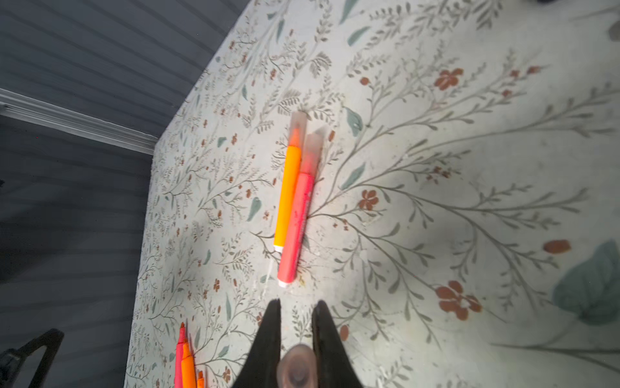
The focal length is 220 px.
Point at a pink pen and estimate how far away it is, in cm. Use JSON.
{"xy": [313, 143], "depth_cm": 20.1}
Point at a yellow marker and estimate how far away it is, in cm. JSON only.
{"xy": [298, 119], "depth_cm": 22.6}
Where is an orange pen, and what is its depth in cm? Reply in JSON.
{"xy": [188, 371], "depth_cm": 29.5}
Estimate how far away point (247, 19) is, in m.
0.377
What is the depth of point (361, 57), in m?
0.193
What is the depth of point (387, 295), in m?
0.145
